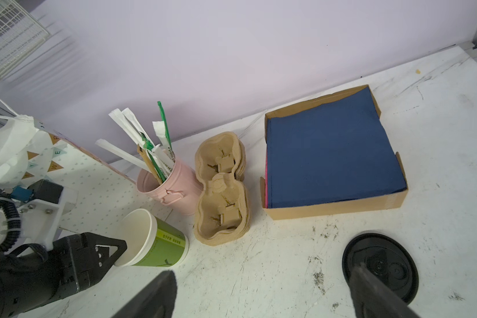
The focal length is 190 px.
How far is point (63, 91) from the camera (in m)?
0.508
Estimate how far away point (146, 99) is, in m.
0.527
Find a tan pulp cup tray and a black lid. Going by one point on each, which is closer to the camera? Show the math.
Tan pulp cup tray: at (222, 215), depth ≈ 38.0 cm
Black lid: at (372, 249), depth ≈ 26.7 cm
Comparison: 26.7 < 38.0
Closer to the camera: black lid
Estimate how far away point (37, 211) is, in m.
0.255
